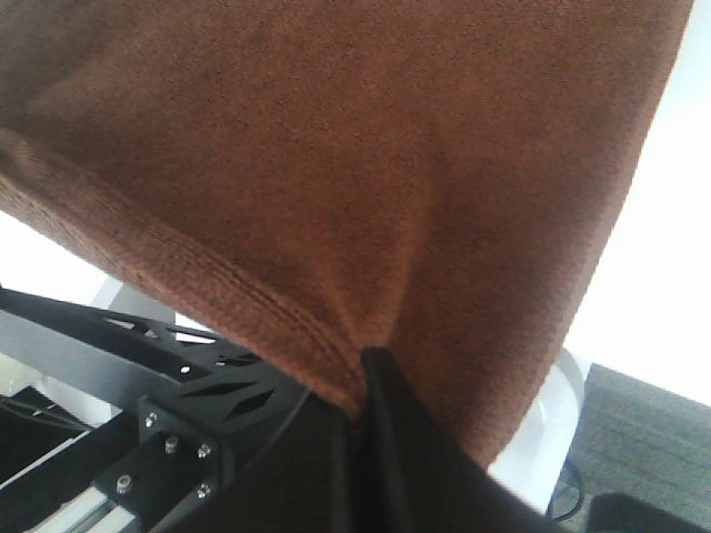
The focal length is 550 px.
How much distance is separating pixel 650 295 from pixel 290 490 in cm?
22.6

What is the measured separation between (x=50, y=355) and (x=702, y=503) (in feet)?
3.709

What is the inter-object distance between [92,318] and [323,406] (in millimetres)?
523

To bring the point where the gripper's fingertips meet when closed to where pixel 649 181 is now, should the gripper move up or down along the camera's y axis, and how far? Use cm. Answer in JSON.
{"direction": "up", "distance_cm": 5.8}

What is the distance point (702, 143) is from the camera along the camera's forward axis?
218mm

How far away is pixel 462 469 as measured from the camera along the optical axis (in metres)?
0.074

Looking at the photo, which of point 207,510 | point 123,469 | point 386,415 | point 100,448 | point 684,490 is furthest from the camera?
point 684,490

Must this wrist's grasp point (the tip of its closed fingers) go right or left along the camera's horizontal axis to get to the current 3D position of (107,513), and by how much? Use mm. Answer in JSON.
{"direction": "left", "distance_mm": 163}

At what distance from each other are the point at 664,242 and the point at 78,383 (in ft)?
1.698

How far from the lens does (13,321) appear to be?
1.720 ft

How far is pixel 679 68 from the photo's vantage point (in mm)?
213

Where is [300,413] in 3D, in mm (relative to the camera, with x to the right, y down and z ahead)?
(-9, 27, 89)

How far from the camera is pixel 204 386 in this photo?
0.460 metres

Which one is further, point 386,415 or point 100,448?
point 100,448

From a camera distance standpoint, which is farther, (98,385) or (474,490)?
(98,385)

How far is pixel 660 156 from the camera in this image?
226 mm

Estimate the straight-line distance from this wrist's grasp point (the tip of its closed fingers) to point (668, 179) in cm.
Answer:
17.6

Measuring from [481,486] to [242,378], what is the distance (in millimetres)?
445

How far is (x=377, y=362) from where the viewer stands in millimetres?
109

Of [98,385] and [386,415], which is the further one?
[98,385]

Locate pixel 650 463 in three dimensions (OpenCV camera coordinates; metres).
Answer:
(0.557, 0.410, 1.063)

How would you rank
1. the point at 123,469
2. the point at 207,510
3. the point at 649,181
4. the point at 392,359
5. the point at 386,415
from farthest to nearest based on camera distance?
the point at 123,469 > the point at 649,181 > the point at 392,359 > the point at 386,415 > the point at 207,510

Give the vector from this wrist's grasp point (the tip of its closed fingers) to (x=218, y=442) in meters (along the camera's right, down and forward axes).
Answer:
(-0.097, 0.106, 0.274)

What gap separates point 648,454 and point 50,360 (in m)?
1.031

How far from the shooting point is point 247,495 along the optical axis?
0.220ft

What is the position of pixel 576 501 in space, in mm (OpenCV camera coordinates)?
(461, 532, 1176)

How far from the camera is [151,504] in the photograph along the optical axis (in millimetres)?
374
